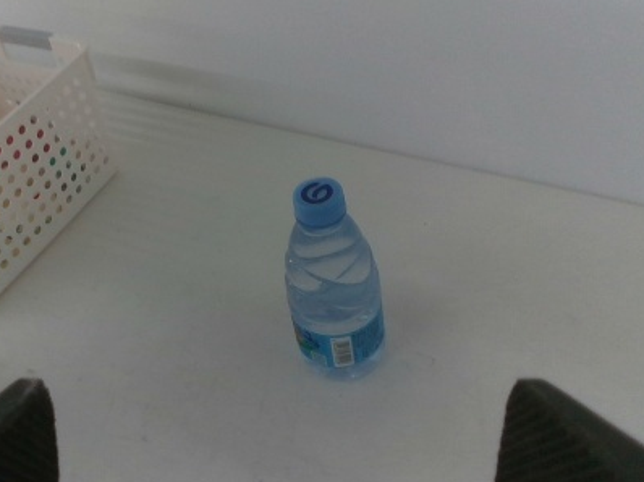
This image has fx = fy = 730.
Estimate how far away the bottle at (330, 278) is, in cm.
47.6
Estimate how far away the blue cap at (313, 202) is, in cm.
43.5
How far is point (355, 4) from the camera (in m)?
0.62
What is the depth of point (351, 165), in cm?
71.3
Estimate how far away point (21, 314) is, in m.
0.65
